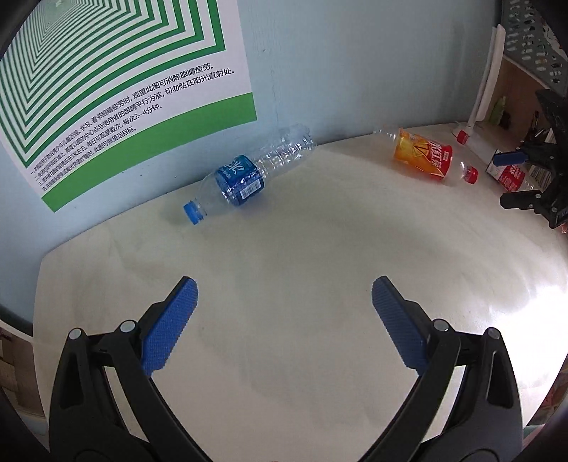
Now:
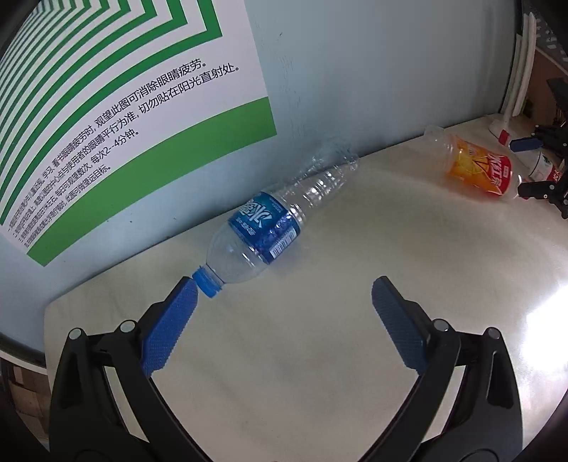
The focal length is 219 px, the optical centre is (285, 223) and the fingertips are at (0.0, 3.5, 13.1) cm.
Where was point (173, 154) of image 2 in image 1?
[182, 126]
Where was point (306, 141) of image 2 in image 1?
[278, 127]
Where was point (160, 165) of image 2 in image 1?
[172, 133]
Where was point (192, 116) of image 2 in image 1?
[199, 101]
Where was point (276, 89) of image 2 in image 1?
[261, 87]
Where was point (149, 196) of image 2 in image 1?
[159, 156]
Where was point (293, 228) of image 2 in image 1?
[258, 180]
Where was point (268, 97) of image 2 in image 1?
[252, 93]
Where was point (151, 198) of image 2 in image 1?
[160, 157]
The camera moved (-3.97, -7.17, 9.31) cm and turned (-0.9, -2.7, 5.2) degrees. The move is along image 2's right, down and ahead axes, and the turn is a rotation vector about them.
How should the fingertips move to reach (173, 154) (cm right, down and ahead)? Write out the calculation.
In image 1: (182, 126)
Lens distortion: too large to triangulate
Estimated depth ≈ 22.9 cm
Right of the camera ≈ -13.4 cm
Down from the camera ≈ -8.3 cm
Offset = (right, down, depth) - fingertips = (-13.4, -8.3, 22.9) - (0.0, 3.5, 13.1) = (-13.4, -11.8, 9.8) cm
Between the fingers? no
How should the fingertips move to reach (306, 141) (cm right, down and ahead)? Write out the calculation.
In image 1: (278, 127)
Lens distortion: too large to triangulate
Estimated depth ≈ 29.2 cm
Right of the camera ≈ 3.1 cm
Down from the camera ≈ -11.5 cm
Offset = (right, down, depth) - fingertips = (3.1, -11.5, 29.2) - (0.0, 3.5, 13.1) = (3.1, -15.0, 16.1) cm
Between the fingers? no
